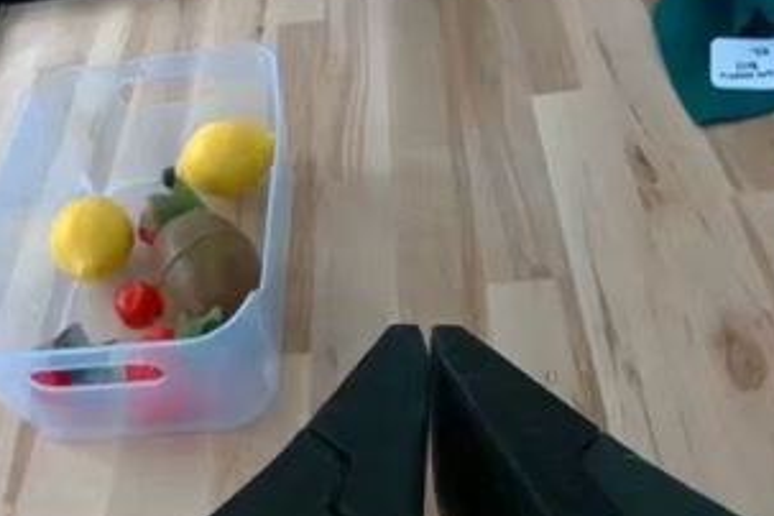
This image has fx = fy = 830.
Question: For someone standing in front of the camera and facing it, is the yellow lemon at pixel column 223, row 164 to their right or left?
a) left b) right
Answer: b

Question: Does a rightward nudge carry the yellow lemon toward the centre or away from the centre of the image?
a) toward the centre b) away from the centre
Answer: a

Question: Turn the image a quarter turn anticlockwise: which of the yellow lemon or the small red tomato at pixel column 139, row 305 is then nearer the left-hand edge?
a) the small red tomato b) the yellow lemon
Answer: b

